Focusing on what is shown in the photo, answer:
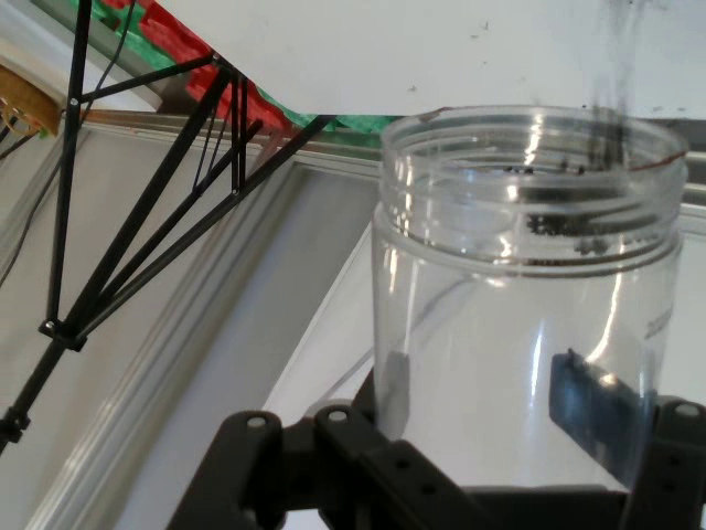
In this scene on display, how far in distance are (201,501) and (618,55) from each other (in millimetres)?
375

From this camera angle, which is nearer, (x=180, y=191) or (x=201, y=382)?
(x=201, y=382)

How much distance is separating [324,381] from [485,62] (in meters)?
0.507

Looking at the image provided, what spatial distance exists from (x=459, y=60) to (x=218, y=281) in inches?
28.81

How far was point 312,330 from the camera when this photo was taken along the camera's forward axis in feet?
3.082

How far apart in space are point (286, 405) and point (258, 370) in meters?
0.104

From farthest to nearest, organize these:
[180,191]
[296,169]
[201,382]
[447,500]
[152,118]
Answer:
[152,118] > [180,191] > [296,169] > [201,382] > [447,500]

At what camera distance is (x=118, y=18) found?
45.76 inches

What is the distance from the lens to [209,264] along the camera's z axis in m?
1.129

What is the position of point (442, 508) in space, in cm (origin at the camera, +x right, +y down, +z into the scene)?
(1.3, 3.6, 9.9)

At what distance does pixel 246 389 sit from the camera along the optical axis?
0.982 m

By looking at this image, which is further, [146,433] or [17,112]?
[17,112]

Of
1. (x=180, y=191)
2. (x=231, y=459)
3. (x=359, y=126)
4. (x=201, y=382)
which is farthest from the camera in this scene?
(x=180, y=191)

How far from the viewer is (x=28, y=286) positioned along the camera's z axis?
2015 mm

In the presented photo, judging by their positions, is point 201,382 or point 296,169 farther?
point 296,169

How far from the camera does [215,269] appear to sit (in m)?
1.131

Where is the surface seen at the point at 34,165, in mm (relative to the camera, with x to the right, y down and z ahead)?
(-1197, -379, 2533)

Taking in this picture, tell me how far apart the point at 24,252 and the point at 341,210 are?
1.583 metres

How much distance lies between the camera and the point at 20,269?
2145 millimetres

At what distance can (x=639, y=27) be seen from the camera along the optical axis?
362 millimetres

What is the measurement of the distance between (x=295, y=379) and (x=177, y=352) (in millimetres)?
297

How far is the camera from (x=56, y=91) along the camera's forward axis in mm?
1824

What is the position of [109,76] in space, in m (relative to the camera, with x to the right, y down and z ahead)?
(-0.446, -0.347, 1.236)
